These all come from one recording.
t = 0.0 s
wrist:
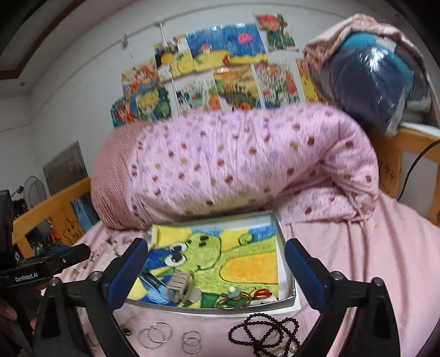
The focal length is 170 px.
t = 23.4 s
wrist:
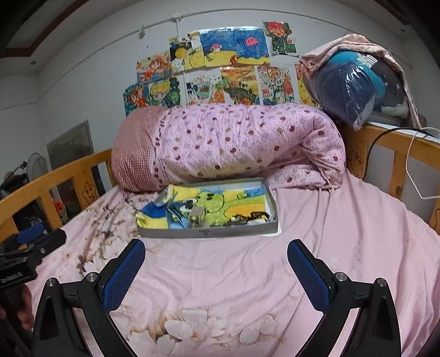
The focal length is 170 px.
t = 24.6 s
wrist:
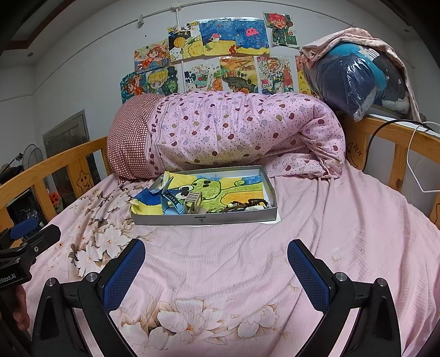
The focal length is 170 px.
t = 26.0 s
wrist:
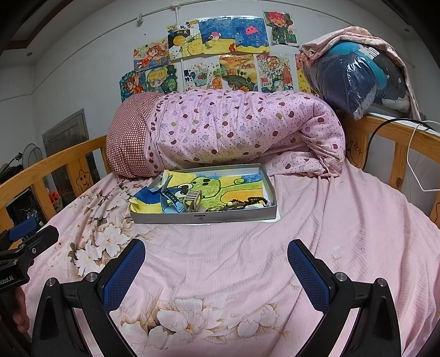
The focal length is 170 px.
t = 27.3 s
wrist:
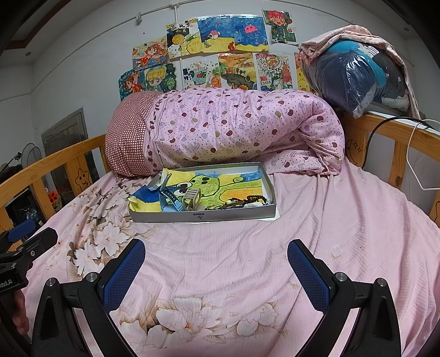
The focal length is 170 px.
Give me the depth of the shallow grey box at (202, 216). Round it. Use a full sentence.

The estimated depth of the shallow grey box at (202, 216) from the camera is 0.36 m.

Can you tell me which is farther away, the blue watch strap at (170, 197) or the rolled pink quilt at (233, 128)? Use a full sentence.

Of the blue watch strap at (170, 197) and the rolled pink quilt at (233, 128), the one with the larger depth is the rolled pink quilt.

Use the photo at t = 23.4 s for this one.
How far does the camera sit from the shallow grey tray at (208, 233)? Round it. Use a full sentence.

The estimated depth of the shallow grey tray at (208, 233) from the camera is 0.37 m.

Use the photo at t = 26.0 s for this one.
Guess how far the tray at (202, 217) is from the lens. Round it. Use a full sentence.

Seen from the camera, the tray at (202, 217) lies at a depth of 0.36 m.

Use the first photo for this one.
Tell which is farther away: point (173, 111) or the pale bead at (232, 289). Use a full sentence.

Between point (173, 111) and the pale bead at (232, 289), the one lying at greater depth is point (173, 111).

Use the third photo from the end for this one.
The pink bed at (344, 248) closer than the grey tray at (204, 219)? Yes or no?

yes

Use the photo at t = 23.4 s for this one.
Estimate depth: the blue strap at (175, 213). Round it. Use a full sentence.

The distance from the camera to the blue strap at (175, 213) comes out to 0.39 m.

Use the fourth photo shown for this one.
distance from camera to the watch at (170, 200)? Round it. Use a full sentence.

From the look of it, the watch at (170, 200) is 0.38 m from the camera.

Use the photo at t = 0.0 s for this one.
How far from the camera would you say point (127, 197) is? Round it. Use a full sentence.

The camera is separated from point (127, 197) by 0.45 m.

